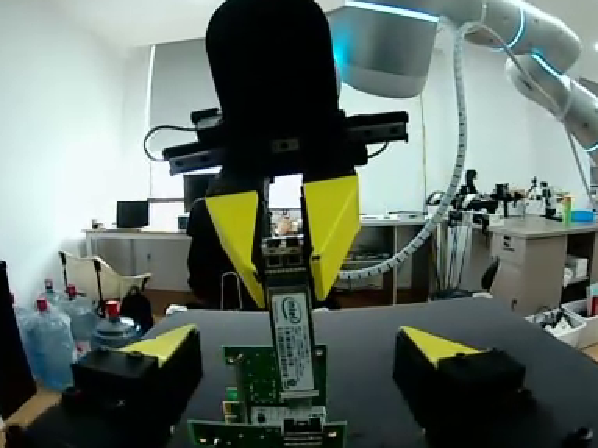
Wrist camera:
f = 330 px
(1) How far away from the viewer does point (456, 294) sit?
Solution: 1.67 meters.
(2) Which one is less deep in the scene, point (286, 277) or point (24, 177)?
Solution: Point (286, 277).
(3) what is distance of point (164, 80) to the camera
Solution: 2.91 meters.
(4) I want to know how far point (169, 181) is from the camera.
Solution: 3.03 meters.
